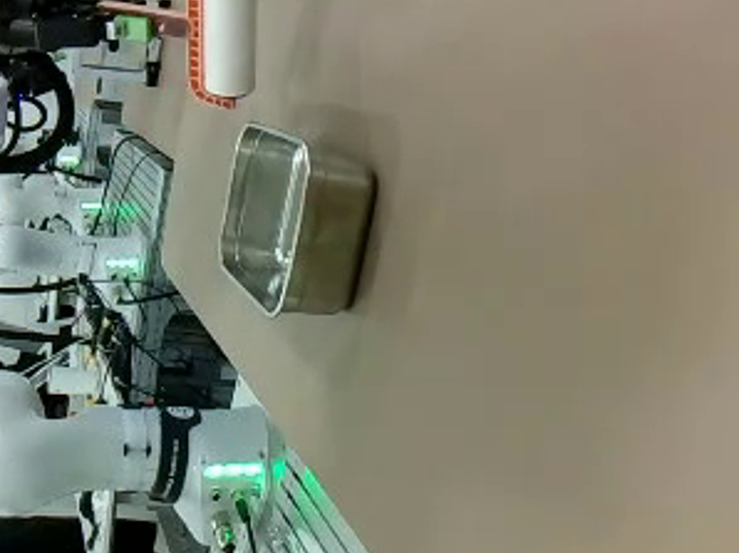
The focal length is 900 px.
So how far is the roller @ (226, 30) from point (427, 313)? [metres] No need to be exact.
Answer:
0.33 m
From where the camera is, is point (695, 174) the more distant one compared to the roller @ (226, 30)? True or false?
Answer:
false
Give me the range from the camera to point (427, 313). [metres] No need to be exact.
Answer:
0.55 m
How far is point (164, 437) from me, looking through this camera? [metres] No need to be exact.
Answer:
1.10 m
